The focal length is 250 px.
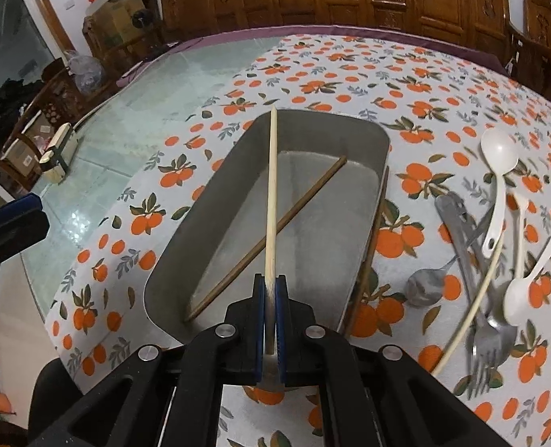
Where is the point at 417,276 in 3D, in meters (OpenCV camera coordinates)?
(0.108, 0.040, 0.163)

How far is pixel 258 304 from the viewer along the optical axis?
3.84 inches

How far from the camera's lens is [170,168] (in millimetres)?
292

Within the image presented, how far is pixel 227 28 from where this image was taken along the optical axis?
113.3cm

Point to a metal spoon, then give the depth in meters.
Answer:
[425, 281], 0.159 meters

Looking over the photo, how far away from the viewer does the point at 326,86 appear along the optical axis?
32.4 centimetres

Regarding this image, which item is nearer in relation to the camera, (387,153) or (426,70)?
(387,153)

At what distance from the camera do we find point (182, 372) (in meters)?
0.058

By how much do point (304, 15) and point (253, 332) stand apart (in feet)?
4.500

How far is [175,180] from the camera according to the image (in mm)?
276

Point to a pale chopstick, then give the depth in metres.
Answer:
(272, 184), 0.152 metres

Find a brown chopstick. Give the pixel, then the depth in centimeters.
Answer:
[254, 252], 20.1 centimeters

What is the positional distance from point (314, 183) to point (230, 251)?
0.099m

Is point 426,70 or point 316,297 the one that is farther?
point 426,70

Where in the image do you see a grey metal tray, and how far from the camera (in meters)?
(368, 140), 0.198 meters

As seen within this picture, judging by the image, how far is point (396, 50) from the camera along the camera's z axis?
0.383m

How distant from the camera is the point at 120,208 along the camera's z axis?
27.4cm

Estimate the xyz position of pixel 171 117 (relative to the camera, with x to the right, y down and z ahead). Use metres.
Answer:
(-0.185, -0.189, 0.384)

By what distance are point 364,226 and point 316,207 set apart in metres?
0.045

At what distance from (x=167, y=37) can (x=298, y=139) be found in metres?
1.881

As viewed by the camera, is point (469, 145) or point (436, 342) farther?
point (469, 145)
